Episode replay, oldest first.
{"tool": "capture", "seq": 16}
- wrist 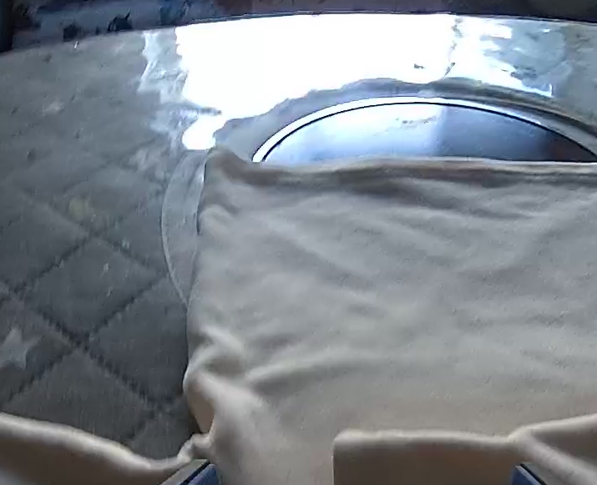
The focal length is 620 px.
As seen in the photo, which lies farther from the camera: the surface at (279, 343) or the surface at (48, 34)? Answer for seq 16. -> the surface at (48, 34)
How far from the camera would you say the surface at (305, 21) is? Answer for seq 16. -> 59.6 centimeters
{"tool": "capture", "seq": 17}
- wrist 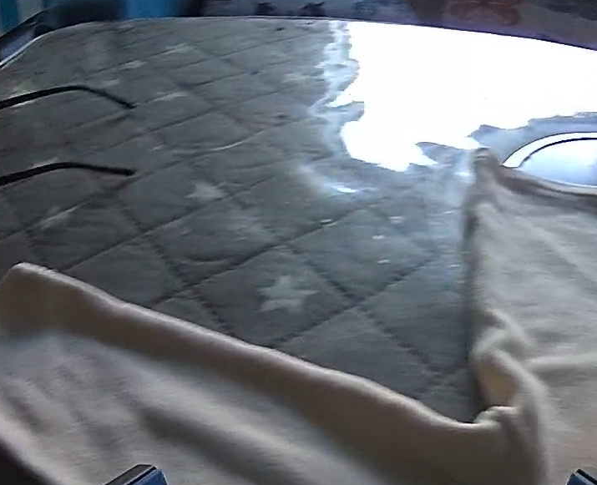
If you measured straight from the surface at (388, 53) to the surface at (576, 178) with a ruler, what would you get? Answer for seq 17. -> 23.5 centimeters
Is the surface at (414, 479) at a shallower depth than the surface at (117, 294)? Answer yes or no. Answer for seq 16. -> yes
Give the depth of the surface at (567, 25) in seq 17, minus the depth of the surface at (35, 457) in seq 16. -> 141.9 centimeters
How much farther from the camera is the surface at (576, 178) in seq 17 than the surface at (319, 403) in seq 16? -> 15.1 centimeters
